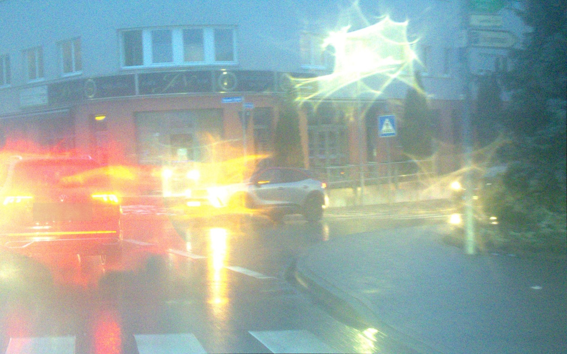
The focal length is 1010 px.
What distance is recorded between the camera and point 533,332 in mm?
8598

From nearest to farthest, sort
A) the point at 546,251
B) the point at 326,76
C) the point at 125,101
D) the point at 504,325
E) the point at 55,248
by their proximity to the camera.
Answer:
the point at 504,325 → the point at 55,248 → the point at 546,251 → the point at 125,101 → the point at 326,76

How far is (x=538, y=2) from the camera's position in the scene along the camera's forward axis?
1670cm

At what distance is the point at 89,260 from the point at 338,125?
2591cm

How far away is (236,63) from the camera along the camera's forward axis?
113 ft

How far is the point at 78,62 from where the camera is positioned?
36.7m

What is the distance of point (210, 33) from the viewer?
34387 millimetres

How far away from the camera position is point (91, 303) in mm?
13394

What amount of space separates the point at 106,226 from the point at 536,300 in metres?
6.01

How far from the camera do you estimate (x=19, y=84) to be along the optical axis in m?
40.3

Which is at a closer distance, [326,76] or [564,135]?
[564,135]

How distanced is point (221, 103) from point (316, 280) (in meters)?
22.5

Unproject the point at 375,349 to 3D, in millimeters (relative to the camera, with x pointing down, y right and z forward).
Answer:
(1440, 774, 8323)

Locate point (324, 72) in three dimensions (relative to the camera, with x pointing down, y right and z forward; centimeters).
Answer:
(-376, 161, 3796)

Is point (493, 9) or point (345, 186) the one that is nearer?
point (493, 9)

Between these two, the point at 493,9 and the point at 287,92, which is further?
the point at 287,92

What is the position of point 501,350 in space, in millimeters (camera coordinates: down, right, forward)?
(1389, 1731, 7975)

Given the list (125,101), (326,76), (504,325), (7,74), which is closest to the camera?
(504,325)

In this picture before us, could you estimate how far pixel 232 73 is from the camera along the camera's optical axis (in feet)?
105

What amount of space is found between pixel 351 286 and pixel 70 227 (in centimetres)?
413

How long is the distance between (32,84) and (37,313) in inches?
1092

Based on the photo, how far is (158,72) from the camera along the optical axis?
112 ft

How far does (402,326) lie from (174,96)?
84.0 feet
